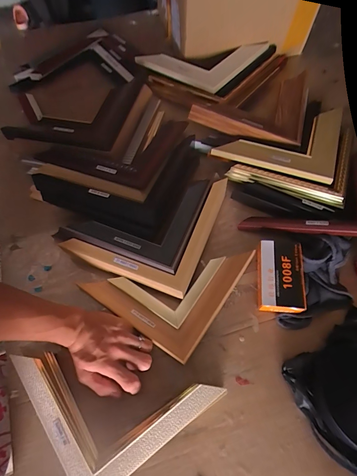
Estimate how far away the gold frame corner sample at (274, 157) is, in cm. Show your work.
Edge pixels: (211, 148), (334, 178)
Physical span: about 22.3 cm
Span in the image = sqrt((334 - 211)^2 + (178 - 148)^2) = 127 px
Focal length: about 300 px
Distance from the camera = focal length * physical span / span in the image = 300 * 22.3 / 127 = 52.7 cm
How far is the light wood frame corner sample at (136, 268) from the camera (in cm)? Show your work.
Edge pixels: (58, 245), (226, 179)
Physical span: about 28.4 cm
Span in the image = sqrt((226 - 58)^2 + (245 - 179)^2) = 180 px
Distance from the camera = focal length * physical span / span in the image = 300 * 28.4 / 180 = 47.3 cm
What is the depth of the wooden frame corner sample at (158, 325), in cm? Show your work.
Edge pixels: (78, 286), (255, 252)
Physical span: about 28.2 cm
Span in the image = sqrt((255 - 78)^2 + (286 - 252)^2) = 180 px
Distance from the camera = focal length * physical span / span in the image = 300 * 28.2 / 180 = 47.0 cm
